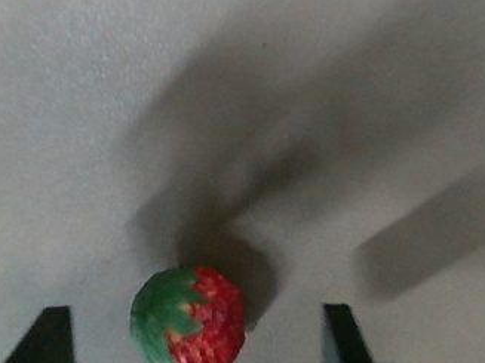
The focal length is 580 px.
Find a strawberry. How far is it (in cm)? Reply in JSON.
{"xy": [187, 314], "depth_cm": 15.0}
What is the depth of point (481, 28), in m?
0.134
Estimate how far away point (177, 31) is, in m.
0.147
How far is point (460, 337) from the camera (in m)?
0.168
